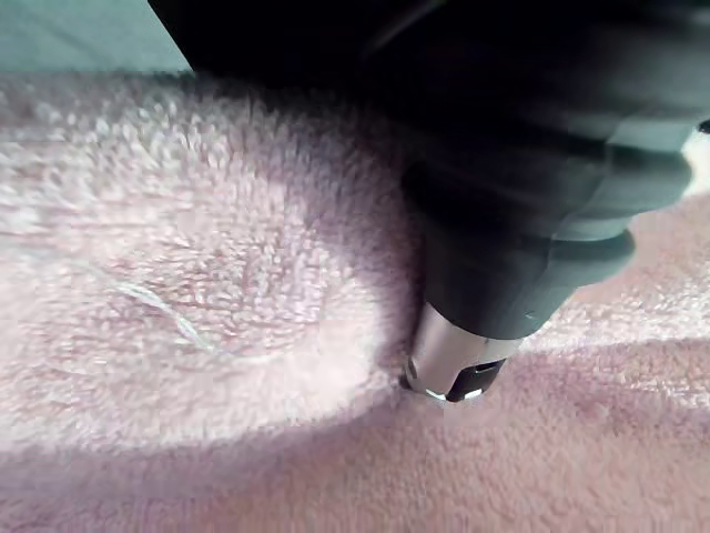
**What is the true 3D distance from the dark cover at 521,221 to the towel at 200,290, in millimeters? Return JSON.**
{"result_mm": 67}

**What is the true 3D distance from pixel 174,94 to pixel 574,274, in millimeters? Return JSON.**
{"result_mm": 91}

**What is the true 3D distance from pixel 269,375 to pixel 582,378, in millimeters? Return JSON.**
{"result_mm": 91}

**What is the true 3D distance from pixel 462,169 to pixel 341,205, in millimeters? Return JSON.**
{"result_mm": 27}

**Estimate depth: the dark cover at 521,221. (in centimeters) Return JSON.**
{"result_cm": 6.4}

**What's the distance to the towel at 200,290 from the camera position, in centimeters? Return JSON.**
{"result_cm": 7.1}

